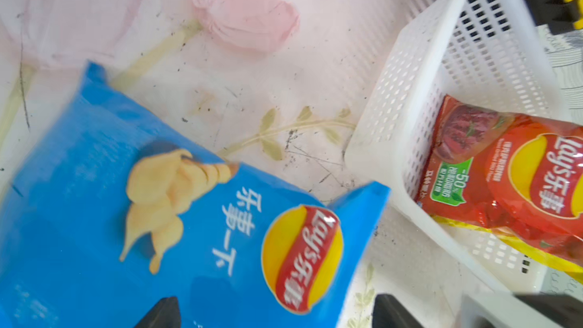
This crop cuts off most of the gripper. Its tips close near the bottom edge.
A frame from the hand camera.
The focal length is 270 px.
Should you shift left or right to be lined up with the red chip bag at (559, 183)?
The answer is right.
If the gripper moves 100 mm in the direction it points, is it still short of the red chip bag, or not? Return a boolean.
True
